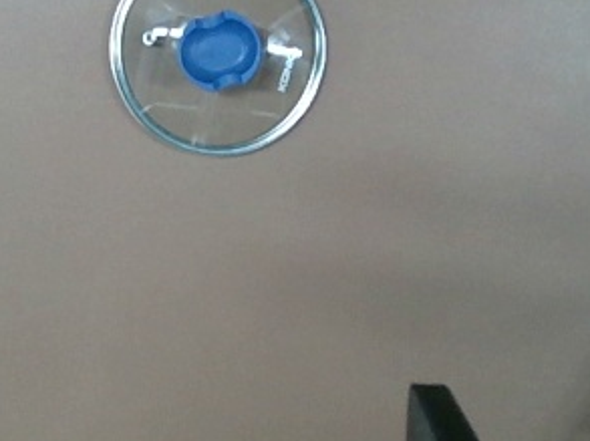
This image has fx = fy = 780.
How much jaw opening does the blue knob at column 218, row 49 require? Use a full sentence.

From the image, the width of the blue knob at column 218, row 49 is estimated at 6.3 cm.

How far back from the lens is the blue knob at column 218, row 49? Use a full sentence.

From the viewpoint of this photo, the blue knob at column 218, row 49 is 58.3 cm away.

